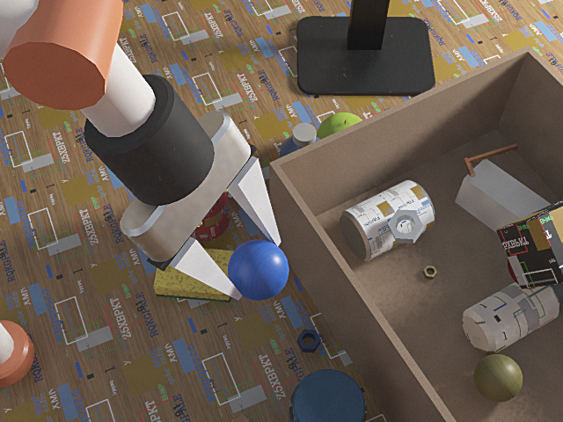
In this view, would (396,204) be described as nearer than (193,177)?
No

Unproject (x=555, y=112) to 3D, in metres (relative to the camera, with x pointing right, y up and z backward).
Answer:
(0.368, 0.132, -0.987)

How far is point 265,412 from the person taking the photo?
0.895 metres

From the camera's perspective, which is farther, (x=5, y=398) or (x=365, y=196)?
(x=365, y=196)

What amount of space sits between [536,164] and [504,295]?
0.834ft

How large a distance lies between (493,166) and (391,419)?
0.374m

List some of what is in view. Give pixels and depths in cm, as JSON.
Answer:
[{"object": "nut", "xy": [310, 334], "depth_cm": 94.0}, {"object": "hex key", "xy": [485, 156], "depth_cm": 100.8}]

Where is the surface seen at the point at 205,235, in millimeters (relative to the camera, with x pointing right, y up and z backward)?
(-103, -33, -1000)

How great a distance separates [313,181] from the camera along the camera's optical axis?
957 mm

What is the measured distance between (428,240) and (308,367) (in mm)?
250

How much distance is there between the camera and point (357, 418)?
2.523ft

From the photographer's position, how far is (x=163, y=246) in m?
0.555

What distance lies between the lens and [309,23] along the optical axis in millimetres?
1231

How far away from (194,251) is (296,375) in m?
0.387

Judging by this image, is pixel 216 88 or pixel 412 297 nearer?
pixel 412 297

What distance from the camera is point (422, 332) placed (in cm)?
94.8

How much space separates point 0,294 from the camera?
974 millimetres

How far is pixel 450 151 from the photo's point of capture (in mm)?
1102
